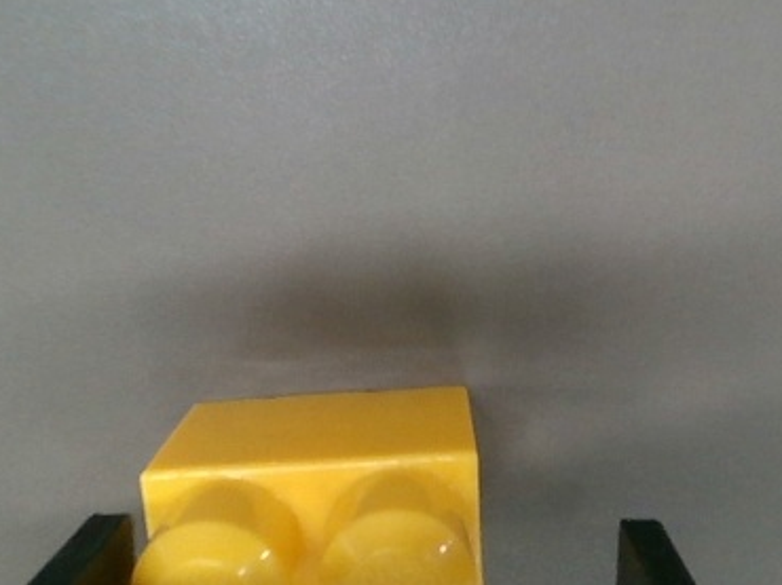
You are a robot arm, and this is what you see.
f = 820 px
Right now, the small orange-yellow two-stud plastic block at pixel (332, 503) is 1.8 centimeters from the gripper tips.
